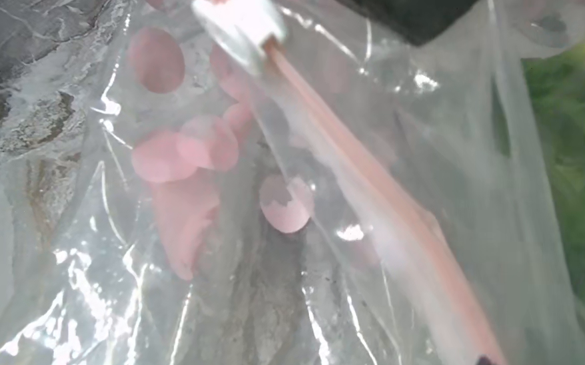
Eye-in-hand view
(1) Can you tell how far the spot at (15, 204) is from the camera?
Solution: 10.8 in
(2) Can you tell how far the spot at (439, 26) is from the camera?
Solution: 2.9 in
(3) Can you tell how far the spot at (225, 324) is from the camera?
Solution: 9.1 in
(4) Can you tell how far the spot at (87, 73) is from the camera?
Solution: 13.3 in
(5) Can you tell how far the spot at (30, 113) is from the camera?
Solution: 12.5 in
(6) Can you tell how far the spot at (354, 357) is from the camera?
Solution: 8.7 in
